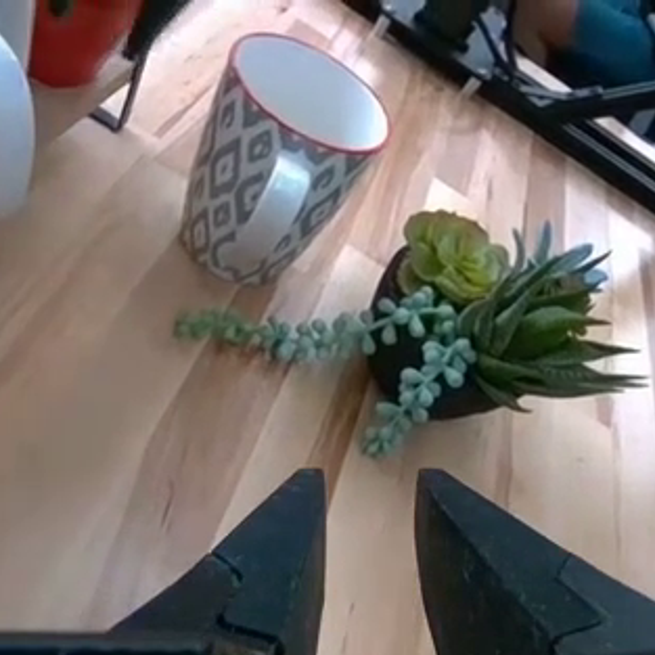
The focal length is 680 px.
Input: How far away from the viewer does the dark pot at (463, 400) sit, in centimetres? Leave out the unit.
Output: 33.8
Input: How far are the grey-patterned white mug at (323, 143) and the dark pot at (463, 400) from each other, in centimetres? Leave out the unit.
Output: 14.0
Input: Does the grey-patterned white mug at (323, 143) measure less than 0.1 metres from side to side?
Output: Yes
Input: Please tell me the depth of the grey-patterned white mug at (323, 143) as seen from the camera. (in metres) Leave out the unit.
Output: 0.294
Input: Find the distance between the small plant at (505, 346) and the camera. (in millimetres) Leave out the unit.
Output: 310
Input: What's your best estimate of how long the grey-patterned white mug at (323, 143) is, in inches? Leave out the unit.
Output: 4.8
